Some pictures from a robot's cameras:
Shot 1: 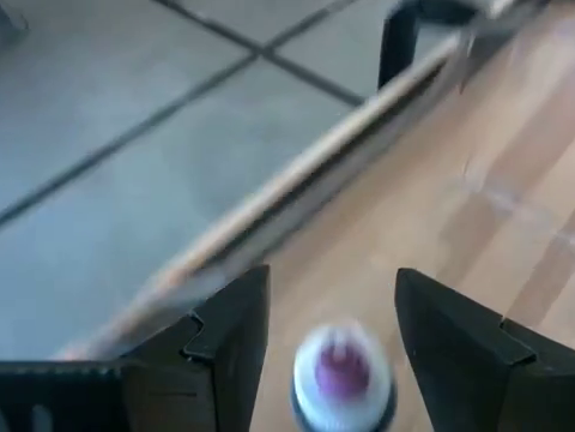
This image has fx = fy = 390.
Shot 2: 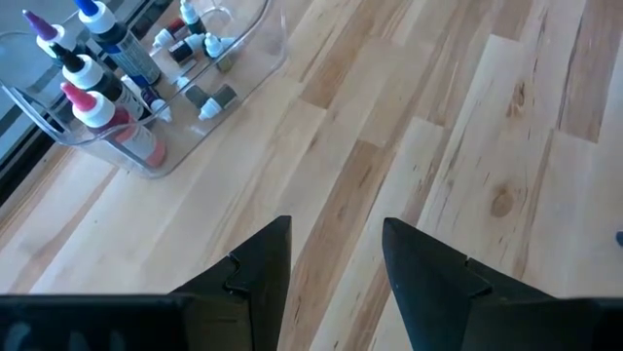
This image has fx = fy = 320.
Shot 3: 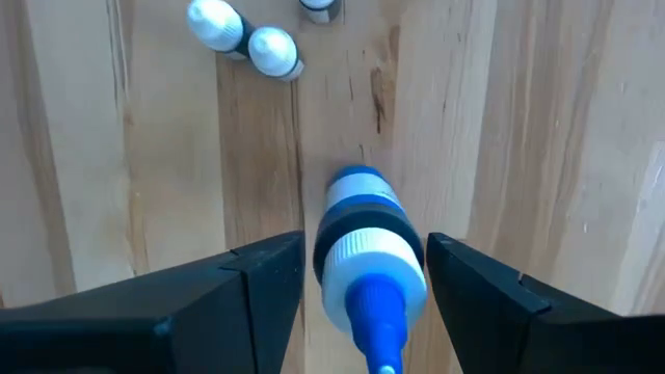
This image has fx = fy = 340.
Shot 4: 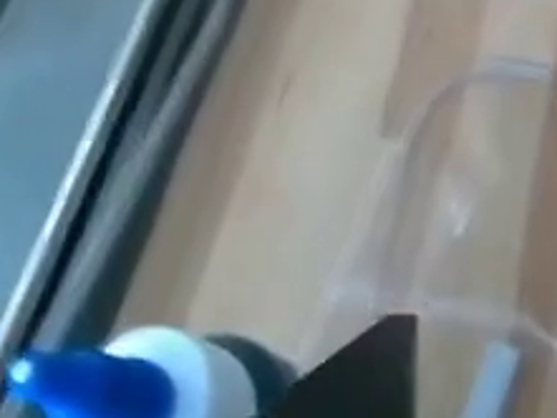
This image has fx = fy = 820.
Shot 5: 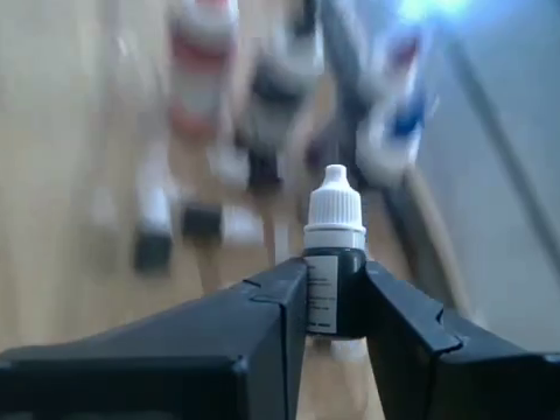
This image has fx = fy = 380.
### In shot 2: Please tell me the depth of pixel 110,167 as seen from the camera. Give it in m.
0.35

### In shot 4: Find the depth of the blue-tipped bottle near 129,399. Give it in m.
0.13

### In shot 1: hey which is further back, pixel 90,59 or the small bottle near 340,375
pixel 90,59

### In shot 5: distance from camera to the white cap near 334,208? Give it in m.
0.10

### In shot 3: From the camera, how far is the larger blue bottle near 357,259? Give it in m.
0.08

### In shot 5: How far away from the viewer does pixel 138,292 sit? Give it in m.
0.22

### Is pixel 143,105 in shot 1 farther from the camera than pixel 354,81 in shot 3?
yes

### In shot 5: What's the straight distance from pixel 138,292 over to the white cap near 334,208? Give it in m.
0.15

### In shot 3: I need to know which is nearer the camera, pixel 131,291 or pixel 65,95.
pixel 131,291

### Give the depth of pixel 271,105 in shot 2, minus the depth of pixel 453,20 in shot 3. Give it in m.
0.21

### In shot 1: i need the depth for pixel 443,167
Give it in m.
0.27

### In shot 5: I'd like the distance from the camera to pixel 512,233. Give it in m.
1.45

